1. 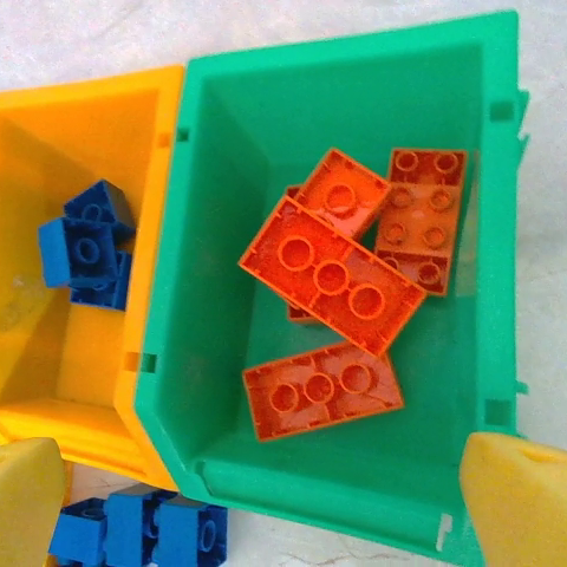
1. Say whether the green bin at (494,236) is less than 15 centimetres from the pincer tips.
Yep.
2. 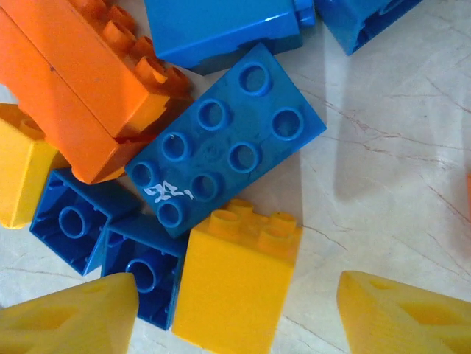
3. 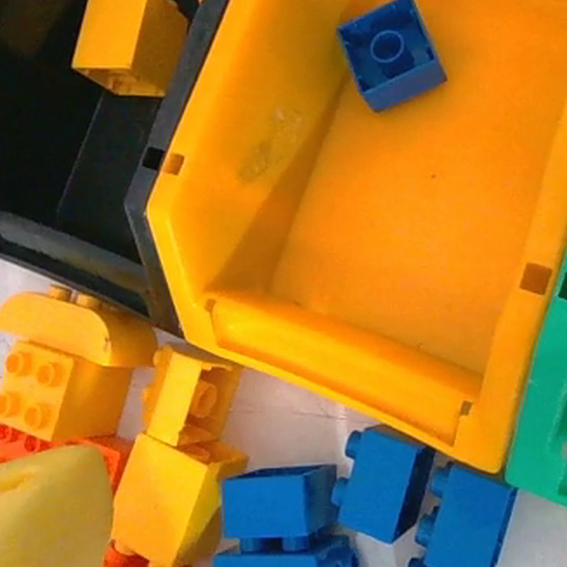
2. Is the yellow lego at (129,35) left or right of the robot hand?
left
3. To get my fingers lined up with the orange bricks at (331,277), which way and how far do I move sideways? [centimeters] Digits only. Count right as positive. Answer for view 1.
2.7
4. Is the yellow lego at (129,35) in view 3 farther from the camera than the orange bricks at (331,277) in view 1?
Yep.
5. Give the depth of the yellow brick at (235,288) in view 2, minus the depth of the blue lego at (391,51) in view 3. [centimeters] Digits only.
-17.9
